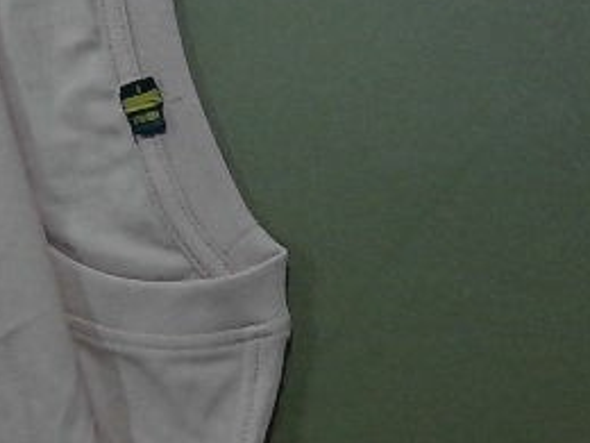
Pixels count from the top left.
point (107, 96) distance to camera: 12.9 inches.
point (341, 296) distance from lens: 12.3 inches.
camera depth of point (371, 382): 12.2 inches.
